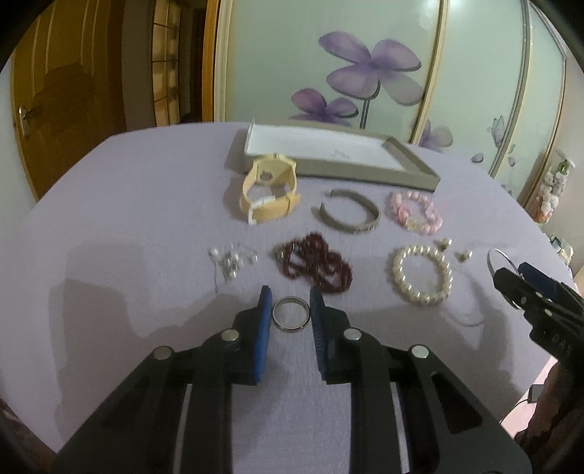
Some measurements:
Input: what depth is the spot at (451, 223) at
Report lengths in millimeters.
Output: ~249 mm.
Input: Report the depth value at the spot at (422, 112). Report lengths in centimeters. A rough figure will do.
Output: ~72 cm.
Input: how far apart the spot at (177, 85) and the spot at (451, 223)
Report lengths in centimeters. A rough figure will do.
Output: ~364 cm.
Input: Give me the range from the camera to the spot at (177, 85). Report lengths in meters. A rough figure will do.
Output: ~2.41 m.
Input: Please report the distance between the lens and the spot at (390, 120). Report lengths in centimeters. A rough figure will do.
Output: ~77 cm.
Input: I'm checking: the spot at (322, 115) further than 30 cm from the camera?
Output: Yes.
